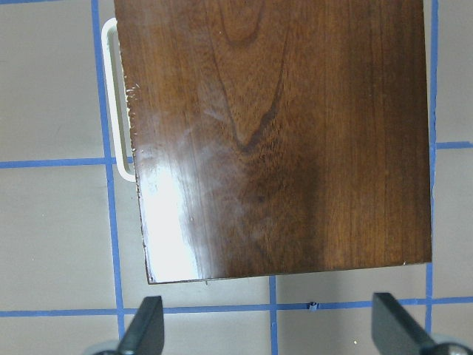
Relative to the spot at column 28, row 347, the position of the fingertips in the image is higher.
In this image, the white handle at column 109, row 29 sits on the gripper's left.
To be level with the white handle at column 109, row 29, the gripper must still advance 204 millimetres.
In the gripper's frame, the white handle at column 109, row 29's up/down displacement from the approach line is 186 millimetres up.
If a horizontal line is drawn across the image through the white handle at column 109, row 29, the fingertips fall below it.
